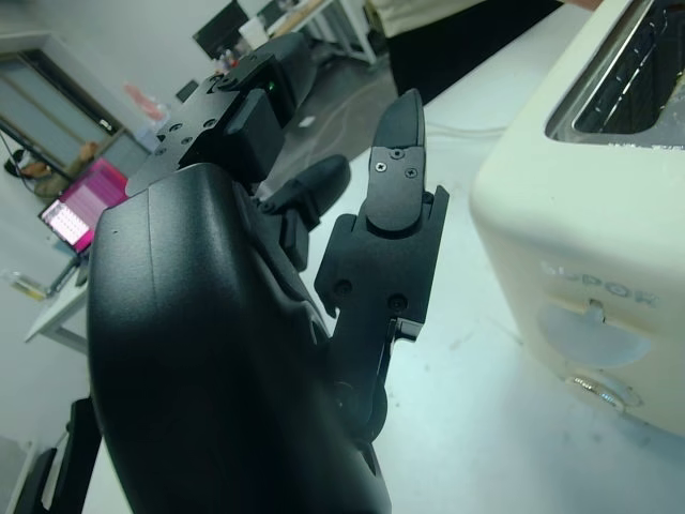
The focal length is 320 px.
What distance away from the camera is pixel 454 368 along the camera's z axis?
0.775 feet

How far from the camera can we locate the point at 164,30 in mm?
2770

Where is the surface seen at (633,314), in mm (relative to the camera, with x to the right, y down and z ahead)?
(99, 22, 103)

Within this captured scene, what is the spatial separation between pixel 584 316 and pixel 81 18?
13.174 feet

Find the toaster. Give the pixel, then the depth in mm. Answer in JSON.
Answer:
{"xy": [599, 246], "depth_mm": 97}

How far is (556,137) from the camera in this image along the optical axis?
0.134 metres

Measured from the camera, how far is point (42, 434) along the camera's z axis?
1.435 m

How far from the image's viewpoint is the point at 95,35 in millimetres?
2779

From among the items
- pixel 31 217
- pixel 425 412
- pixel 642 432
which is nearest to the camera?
pixel 642 432

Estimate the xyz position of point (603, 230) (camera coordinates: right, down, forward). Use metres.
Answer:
(0.083, -0.006, 0.098)

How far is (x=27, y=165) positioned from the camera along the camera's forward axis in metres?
1.976

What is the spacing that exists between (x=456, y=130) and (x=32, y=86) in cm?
366.3

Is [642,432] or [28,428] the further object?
[28,428]

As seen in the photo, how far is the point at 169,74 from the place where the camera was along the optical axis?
2.973 metres

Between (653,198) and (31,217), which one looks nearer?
(653,198)

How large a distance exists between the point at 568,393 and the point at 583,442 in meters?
0.027

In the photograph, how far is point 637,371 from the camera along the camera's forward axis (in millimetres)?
127

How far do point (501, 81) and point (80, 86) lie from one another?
3.904m
